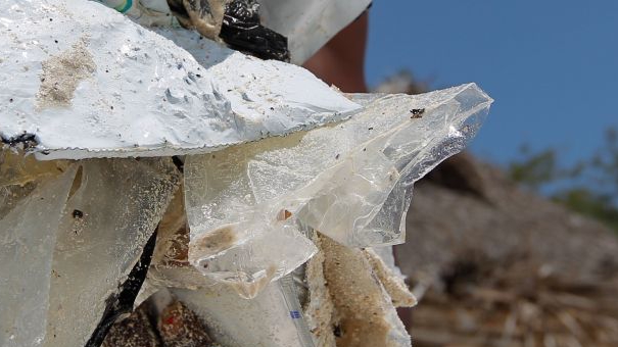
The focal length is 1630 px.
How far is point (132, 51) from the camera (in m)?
0.804
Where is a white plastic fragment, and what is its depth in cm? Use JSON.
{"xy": [321, 184], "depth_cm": 82.7}
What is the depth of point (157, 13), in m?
0.868
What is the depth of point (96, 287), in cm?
82.9
